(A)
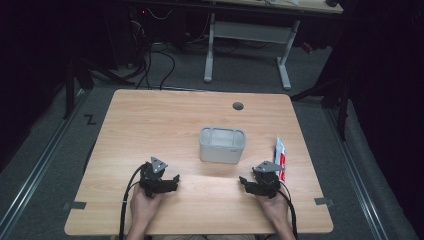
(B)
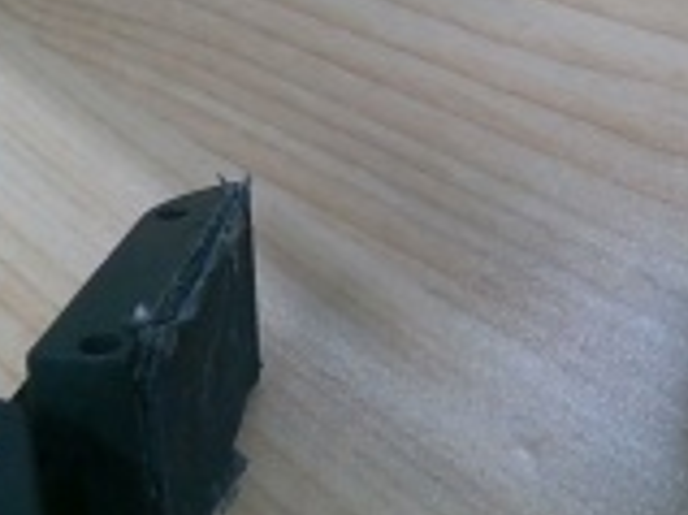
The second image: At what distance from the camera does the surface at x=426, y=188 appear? The depth is 5 inches.
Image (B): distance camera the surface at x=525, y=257 The depth is 4 inches.
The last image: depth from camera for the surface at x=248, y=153 About 5 inches.
